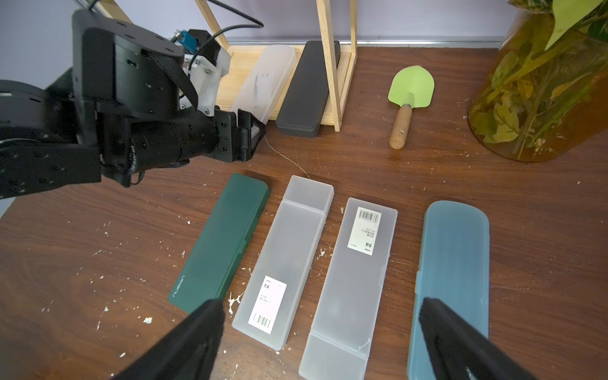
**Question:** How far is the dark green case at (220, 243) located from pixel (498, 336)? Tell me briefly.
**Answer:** Close to 37.0 cm.

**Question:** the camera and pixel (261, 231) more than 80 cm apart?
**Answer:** No

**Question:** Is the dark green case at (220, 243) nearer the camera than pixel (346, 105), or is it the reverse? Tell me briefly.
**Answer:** The dark green case at (220, 243) is in front.

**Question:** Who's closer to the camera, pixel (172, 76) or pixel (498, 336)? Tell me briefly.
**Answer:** Pixel (172, 76) sits closer.

